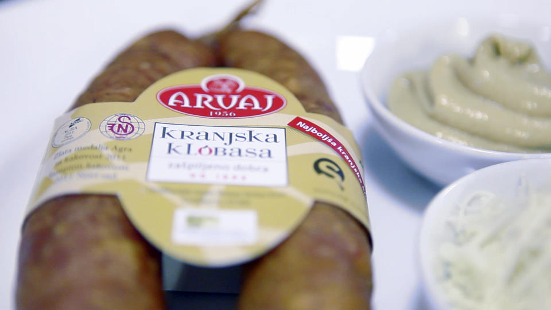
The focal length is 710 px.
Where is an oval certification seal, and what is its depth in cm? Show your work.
Pixel: (71, 131)
Endpoints: (51, 143), (89, 120)
Apparent size = sqrt((89 - 51)**2 + (143 - 120)**2) = 44 px
Actual size ~ 1.1 cm
Depth = focal length * actual size / apparent size = 710 * 1.1 / 44 = 17.8 cm
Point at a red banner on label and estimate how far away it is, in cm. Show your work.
Pixel: (329, 142)
Endpoints: (297, 116), (365, 186)
Apparent size = sqrt((365 - 297)**2 + (186 - 116)**2) = 98 px
Actual size ~ 2.4 cm
Depth = focal length * actual size / apparent size = 710 * 2.4 / 98 = 17.4 cm
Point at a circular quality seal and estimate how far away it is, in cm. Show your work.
Pixel: (122, 127)
Endpoints: (99, 127), (144, 126)
Apparent size = sqrt((144 - 99)**2 + (127 - 126)**2) = 45 px
Actual size ~ 1.1 cm
Depth = focal length * actual size / apparent size = 710 * 1.1 / 45 = 17.4 cm
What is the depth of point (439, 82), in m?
0.206
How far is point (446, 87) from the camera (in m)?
0.203
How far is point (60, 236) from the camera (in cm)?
15.2
